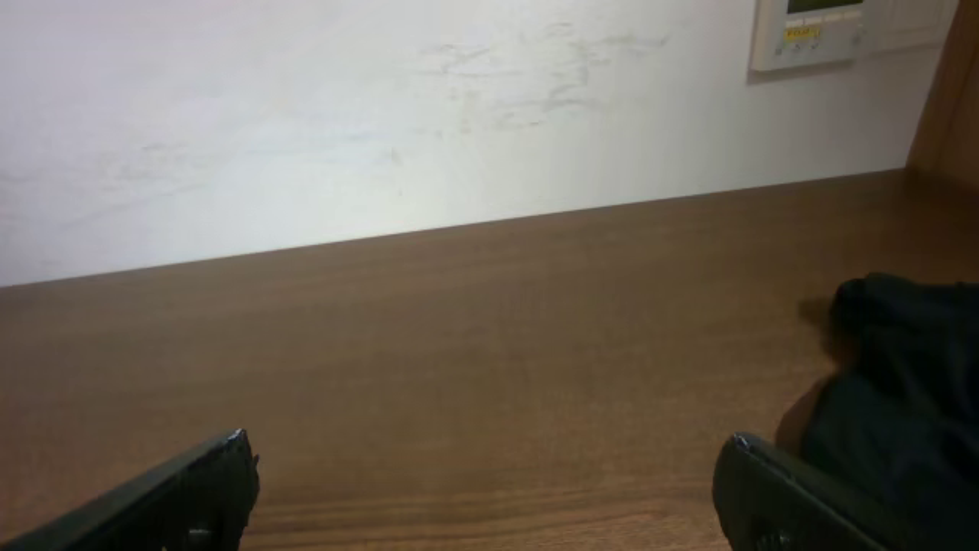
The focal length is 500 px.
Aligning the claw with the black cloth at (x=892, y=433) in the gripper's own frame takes 224 millimeters to the right and 122 millimeters down.
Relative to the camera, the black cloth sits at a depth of 271 millimeters.
